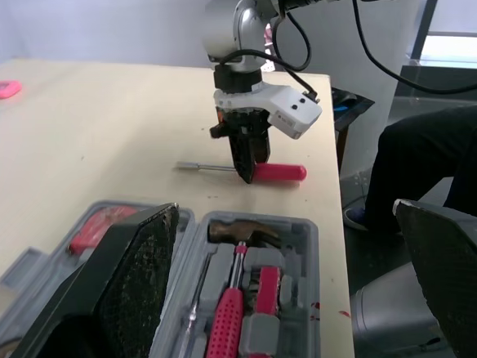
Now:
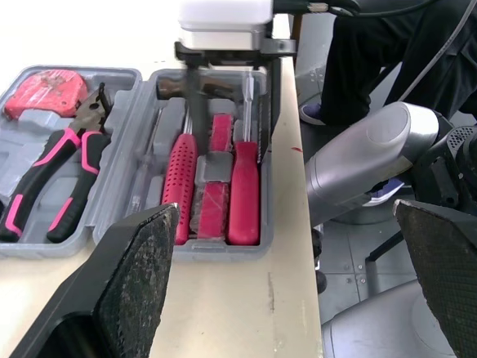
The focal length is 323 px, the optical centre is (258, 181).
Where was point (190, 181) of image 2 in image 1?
[234, 350]
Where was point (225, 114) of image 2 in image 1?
[273, 267]
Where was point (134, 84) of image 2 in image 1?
[187, 226]
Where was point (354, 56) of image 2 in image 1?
[400, 170]
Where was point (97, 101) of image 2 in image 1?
hidden
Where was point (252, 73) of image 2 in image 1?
[299, 220]
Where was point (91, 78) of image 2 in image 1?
hidden
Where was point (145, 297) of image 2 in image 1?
on the gripper
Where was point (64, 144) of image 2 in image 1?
hidden
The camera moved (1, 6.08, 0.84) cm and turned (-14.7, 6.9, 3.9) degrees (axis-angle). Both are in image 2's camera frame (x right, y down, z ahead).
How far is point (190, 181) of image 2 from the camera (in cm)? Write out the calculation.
In image 1: (234, 350)
Lens distortion: small
With the camera's turn undone = (234, 350) rotated by (14.7, -6.9, -3.9) degrees = (206, 259)
Parallax in y = 259 − 181 = 78 px
Pixels from centre = 259 − 181 = 78 px
Depth = (focal length × move down − pixels from centre × move ahead) / parallax = (323 × 6.08 − 78 × 0.84) / 78 = (1963.84 − 65.52) / 78 = 1898.32 / 78 = 24.3 cm
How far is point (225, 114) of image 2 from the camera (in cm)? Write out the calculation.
In image 1: (273, 267)
Lens distortion: small
With the camera's turn undone = (273, 267) rotated by (14.7, -6.9, -3.9) degrees = (237, 182)
Parallax in y = 182 − 114 = 68 px
Pixels from centre = 182 − 181 = 1 px
Depth = (focal length × move down − pixels from centre × move ahead) / parallax = (323 × 6.08 − 1 × 0.84) / 68 = (1963.84 − 0.84) / 68 = 1963 / 68 = 28.9 cm
